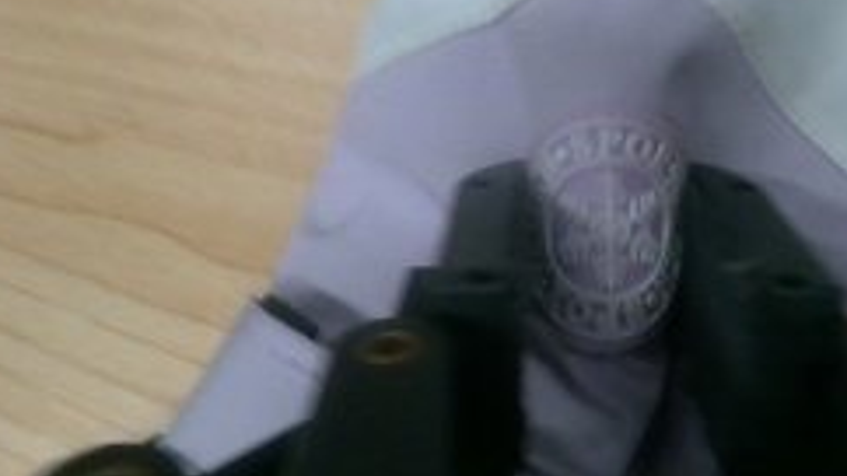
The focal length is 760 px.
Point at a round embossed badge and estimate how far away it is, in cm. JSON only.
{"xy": [607, 169], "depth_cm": 9.6}
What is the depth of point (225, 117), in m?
0.161
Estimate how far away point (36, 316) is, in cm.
15.7
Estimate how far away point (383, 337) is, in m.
0.073
